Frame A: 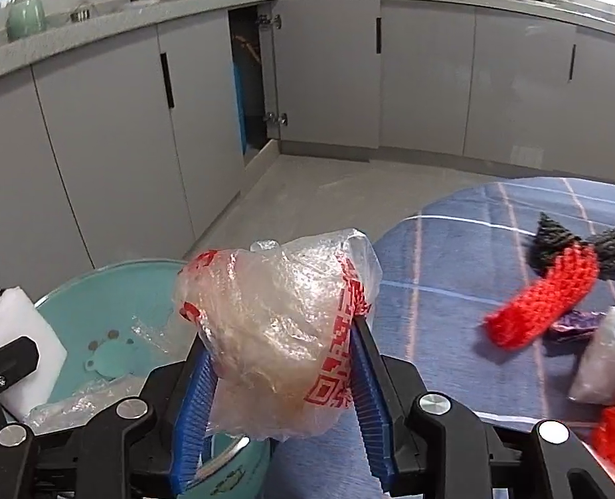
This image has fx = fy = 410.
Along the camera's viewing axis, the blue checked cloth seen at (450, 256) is 30.5 cm out.
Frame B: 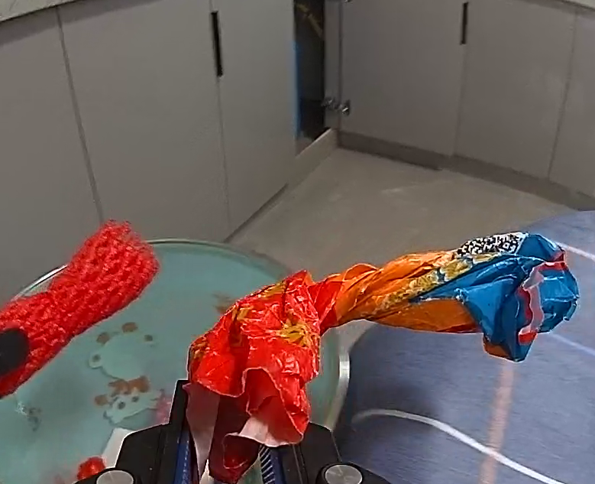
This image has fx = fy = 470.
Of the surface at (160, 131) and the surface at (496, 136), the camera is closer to the surface at (160, 131).
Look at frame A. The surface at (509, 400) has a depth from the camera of 20.7 cm.
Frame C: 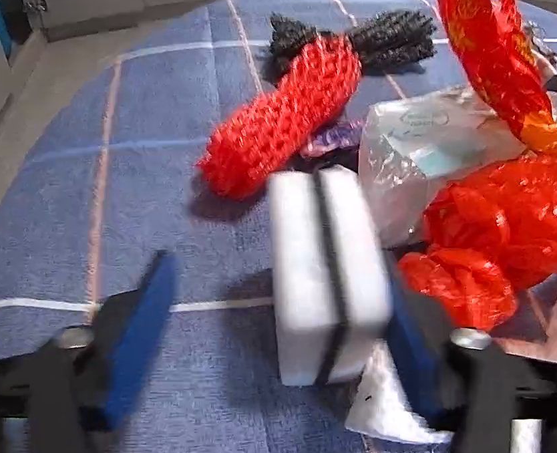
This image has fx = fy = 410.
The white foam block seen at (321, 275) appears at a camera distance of 10.4 cm.
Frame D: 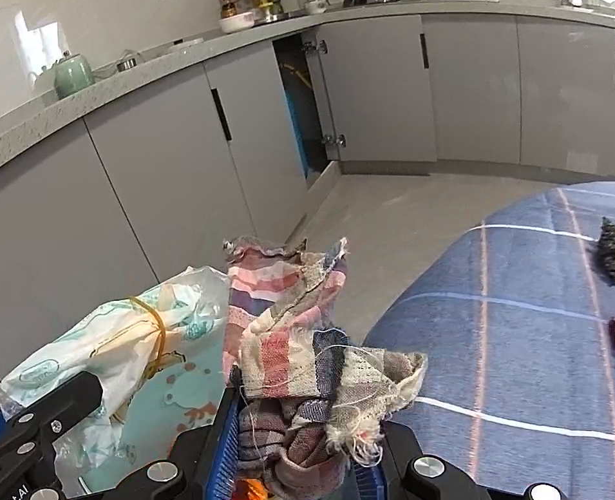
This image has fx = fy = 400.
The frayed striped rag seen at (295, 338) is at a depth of 10.9 cm.
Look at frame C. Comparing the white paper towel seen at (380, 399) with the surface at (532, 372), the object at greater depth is the white paper towel seen at (380, 399).
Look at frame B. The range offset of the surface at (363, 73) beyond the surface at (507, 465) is 151.7 cm.
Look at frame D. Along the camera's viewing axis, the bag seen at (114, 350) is 16.5 cm out.
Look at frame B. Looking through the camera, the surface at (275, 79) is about 124.1 cm away.
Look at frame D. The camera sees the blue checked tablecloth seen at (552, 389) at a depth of 18.8 cm.
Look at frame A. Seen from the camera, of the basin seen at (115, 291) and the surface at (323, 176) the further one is the surface at (323, 176).
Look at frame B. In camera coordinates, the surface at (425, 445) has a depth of 17.5 cm.
